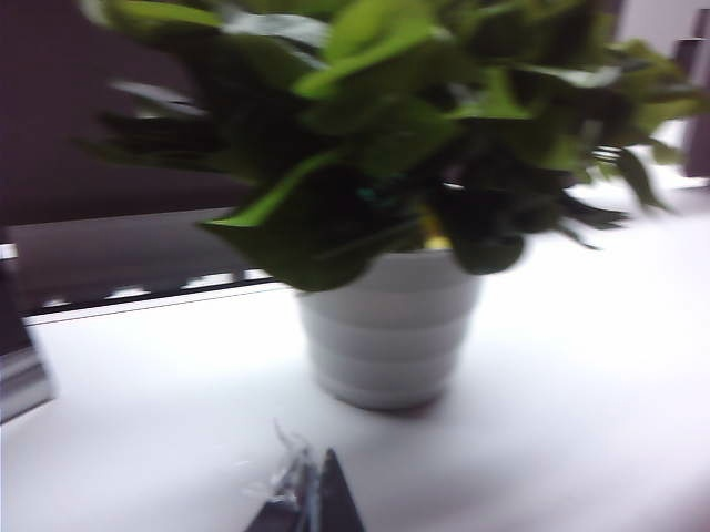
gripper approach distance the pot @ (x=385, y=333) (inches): 7.5
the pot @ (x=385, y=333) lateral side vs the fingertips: right
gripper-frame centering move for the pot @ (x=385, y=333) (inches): right by 0.8, down by 4.3
